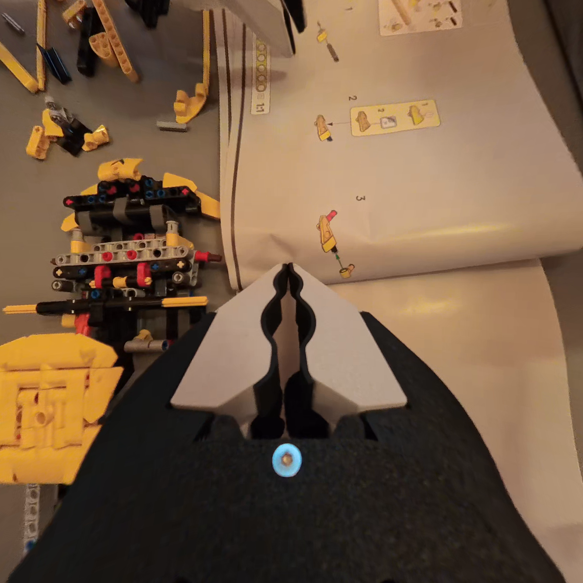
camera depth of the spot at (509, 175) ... 145mm
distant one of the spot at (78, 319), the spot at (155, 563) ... The spot at (78, 319)
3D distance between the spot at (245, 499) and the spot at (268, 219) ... 132mm
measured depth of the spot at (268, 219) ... 148mm
